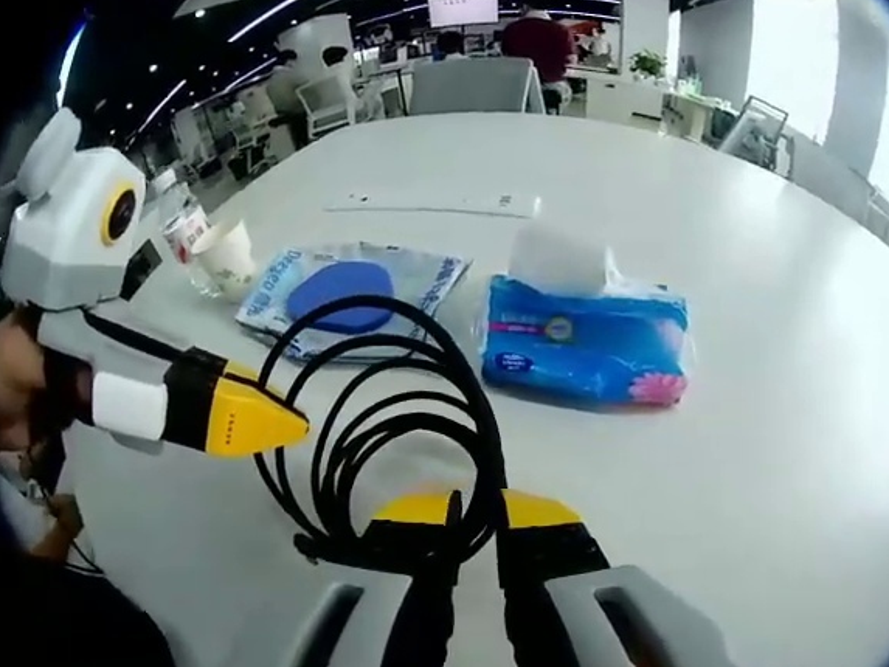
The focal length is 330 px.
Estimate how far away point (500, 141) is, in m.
0.548
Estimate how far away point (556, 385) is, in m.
0.196
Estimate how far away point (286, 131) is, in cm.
283.3
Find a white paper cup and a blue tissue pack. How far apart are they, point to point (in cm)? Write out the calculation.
White paper cup: at (221, 250), depth: about 25.3 cm
Blue tissue pack: at (604, 348), depth: about 20.0 cm
Gap in the image plane: about 35.2 cm
Depth gap = 25.3 - 20.0 = 5.3 cm
Total distance = sqrt(gap in the image plane^2 + depth gap^2) = sqrt(35.2^2 + 5.3^2) = 35.6 cm
